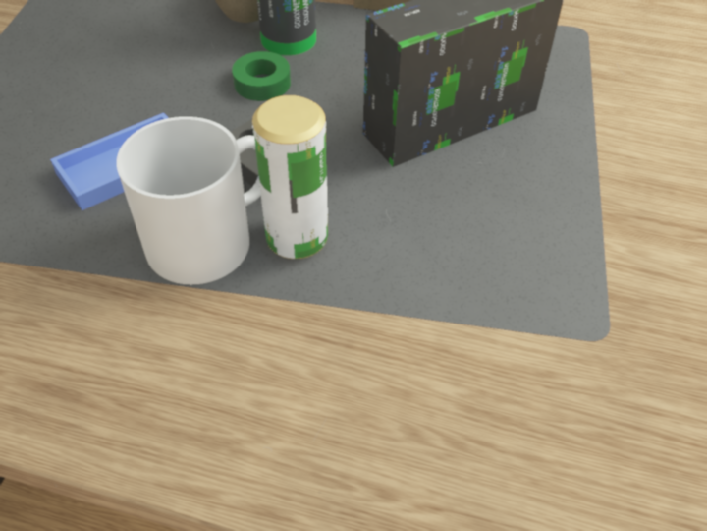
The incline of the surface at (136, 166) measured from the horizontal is 89 deg.
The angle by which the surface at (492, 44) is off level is 90 deg.
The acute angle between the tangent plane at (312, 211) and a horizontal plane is 90 deg.
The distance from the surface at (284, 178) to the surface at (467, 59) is 21.5 cm.
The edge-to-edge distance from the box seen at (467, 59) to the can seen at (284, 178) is 9.8 cm.
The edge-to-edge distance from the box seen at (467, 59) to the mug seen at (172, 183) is 11.8 cm.
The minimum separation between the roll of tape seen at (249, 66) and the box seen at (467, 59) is 10.2 cm.
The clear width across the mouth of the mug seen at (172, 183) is 8.6 cm.
